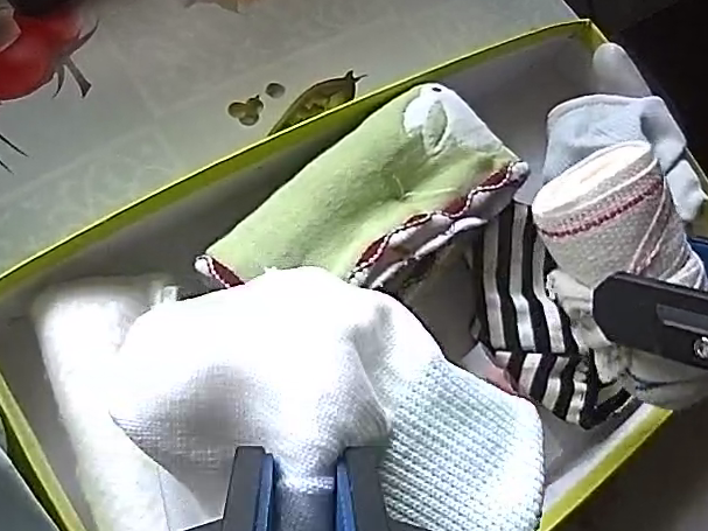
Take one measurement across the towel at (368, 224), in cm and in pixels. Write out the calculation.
Real size ≈ 5.0 cm
Opposite edges: (316, 159), (412, 279)
Size in pixels = √((412 − 316)² + (279 − 159)²) = 154 px
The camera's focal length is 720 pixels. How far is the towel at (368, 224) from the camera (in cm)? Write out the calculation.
Distance from the camera = focal length × real size ÷ size in pixels = 720 × 5.0 ÷ 154 = 23.4 cm
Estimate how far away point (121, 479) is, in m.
0.188
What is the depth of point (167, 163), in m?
0.258
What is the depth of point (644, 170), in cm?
17.3
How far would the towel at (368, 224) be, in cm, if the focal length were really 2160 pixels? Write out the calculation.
Distance from the camera = focal length × real size ÷ size in pixels = 2160 × 5.0 ÷ 154 = 70.1 cm
